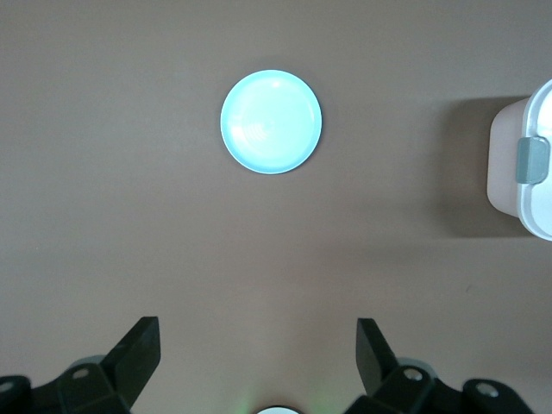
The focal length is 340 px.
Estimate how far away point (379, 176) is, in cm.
63.1
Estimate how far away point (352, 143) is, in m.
0.62
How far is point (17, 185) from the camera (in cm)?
67.2
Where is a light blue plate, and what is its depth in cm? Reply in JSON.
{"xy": [271, 116], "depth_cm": 61.7}
